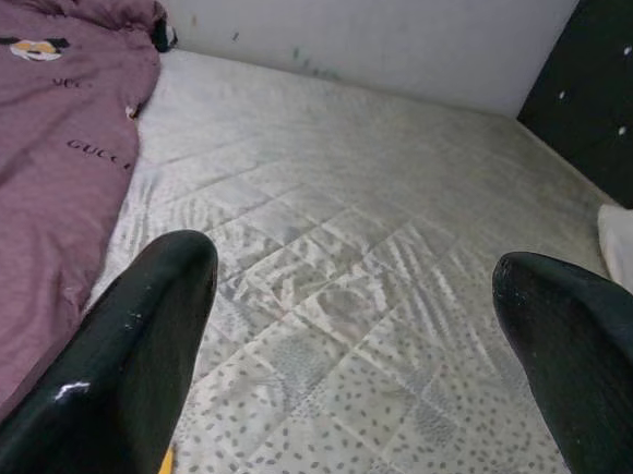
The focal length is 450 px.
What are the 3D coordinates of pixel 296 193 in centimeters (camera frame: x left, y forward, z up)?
(3.7, 80.0, 7.8)

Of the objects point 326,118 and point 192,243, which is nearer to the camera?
point 192,243

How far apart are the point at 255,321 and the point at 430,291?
0.932ft

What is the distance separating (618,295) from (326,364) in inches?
18.77

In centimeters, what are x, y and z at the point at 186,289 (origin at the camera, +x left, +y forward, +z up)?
(2.4, 8.2, -1.0)

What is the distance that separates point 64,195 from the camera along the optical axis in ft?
1.977

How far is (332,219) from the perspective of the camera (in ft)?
2.519

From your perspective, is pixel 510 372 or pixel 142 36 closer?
pixel 510 372

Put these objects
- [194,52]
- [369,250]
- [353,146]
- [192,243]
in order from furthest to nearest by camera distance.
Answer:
[194,52], [353,146], [369,250], [192,243]

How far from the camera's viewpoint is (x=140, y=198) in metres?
0.679

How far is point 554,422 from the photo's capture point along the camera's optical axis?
79mm

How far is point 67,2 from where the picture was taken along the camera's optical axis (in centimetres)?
105.5

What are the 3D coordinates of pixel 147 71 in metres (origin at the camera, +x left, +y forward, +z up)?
(0.378, 0.998, 0.372)

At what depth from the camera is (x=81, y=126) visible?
0.745 m

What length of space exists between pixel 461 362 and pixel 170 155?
0.589m

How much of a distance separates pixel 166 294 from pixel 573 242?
1.047 metres

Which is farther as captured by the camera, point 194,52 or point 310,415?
point 194,52

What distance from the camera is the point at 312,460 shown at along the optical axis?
0.432 m

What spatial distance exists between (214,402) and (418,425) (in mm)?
224

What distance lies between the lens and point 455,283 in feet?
2.338

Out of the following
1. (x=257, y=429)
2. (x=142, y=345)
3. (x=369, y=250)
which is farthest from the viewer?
(x=369, y=250)

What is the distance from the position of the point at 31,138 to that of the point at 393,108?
93.9cm

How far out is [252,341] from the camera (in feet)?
1.726
